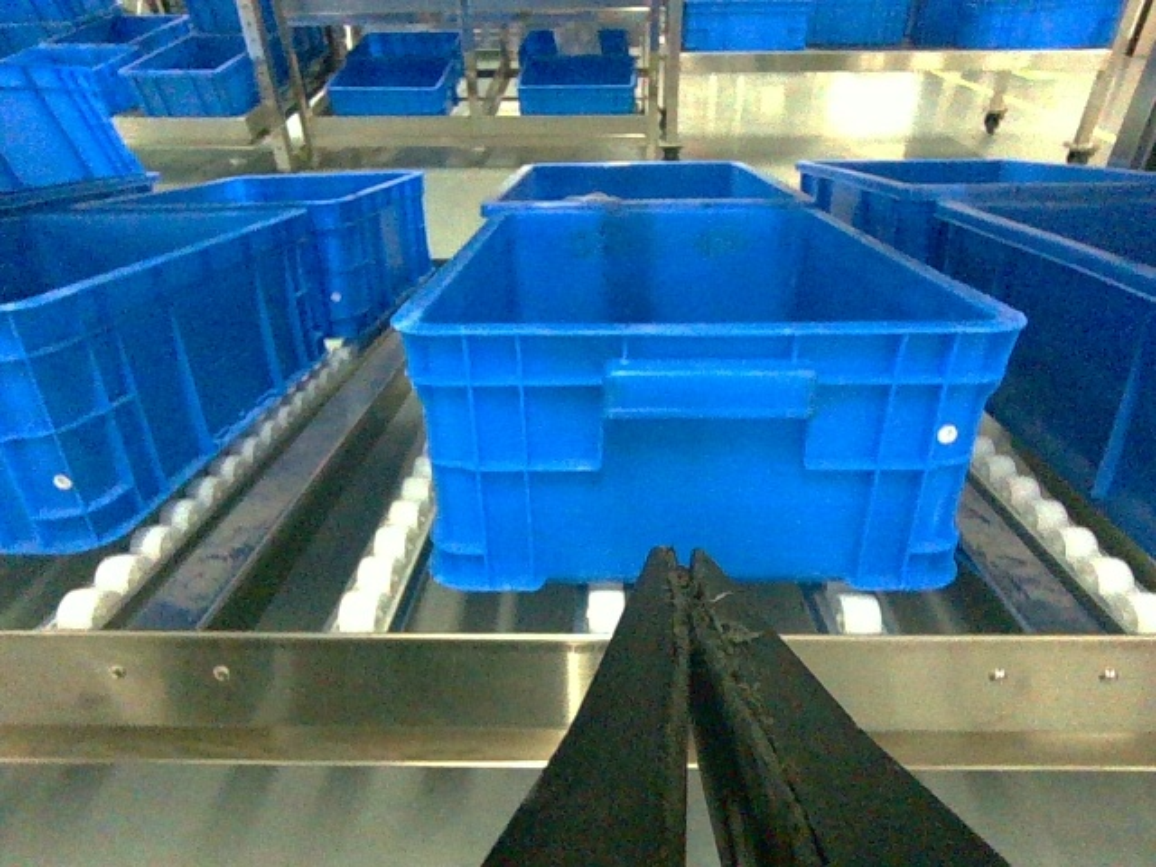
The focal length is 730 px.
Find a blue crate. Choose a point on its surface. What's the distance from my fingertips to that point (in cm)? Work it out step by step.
Where the fingertips would meet: pixel (654, 612), depth ≈ 10.1 cm
Blue crate: pixel (745, 383), depth ≈ 35.1 cm
Ahead = object depth − fingertip depth = 35.1 − 10.1 = 25.0 cm
Right of the fingertips ≈ 6.6 cm
Down from the fingertips ≈ -5.4 cm
Straight-line distance = √(ahead² + right² + down²) = √(25.0² + 6.6² + (-5.4)²) = 26.4 cm
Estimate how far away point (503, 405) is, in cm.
37.3
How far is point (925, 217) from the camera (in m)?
0.76
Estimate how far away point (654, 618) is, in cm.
7.9
